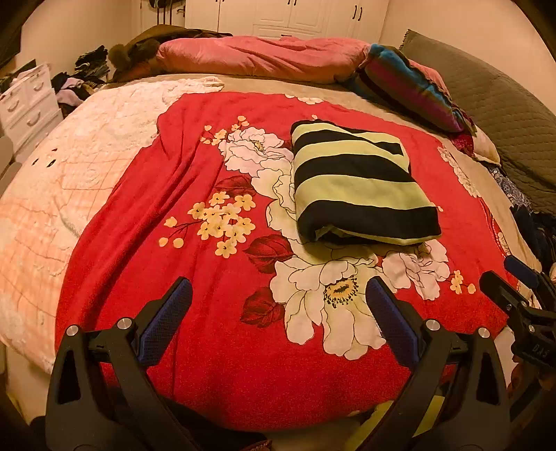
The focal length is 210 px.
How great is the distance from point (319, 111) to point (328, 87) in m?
0.385

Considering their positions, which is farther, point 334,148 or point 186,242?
point 334,148

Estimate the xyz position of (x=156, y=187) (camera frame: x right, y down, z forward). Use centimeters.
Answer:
(-17.6, -4.9, 27.2)

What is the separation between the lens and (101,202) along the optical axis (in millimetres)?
255

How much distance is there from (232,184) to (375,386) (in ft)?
1.039

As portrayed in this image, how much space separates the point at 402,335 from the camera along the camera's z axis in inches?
2.65

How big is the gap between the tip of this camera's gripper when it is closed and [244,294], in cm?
9.5

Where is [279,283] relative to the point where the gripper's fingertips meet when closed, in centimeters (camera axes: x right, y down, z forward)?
(0.2, 3.2, 9.1)

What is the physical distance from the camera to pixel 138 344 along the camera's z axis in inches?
2.12

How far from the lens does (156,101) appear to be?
491 millimetres

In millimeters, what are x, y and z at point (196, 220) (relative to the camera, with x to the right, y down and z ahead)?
(-101, 0, 252)

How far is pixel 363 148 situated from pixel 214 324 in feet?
0.978

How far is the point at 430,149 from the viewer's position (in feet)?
1.655

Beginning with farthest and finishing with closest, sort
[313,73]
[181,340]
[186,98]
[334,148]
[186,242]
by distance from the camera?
[313,73], [186,98], [334,148], [186,242], [181,340]

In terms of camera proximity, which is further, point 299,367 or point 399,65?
point 399,65

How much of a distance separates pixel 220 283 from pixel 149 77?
1.047 metres

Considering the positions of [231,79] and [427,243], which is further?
[231,79]

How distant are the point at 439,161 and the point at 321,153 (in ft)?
1.482

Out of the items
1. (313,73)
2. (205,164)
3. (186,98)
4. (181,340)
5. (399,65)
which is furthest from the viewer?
(313,73)

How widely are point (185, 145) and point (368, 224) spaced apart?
324 millimetres

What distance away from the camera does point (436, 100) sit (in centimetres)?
57.7

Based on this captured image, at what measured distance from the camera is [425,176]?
408mm

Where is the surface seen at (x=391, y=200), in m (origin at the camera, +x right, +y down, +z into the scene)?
(0.151, -0.028, 0.256)

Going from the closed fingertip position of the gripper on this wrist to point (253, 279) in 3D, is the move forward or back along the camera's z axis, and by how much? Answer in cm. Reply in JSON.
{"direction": "forward", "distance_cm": 9.0}

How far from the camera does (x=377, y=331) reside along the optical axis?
0.629ft

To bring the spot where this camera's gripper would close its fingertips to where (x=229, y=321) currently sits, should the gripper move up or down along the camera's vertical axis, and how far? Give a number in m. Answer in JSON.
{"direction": "down", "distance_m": 0.063}

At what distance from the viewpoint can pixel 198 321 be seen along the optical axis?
0.601ft
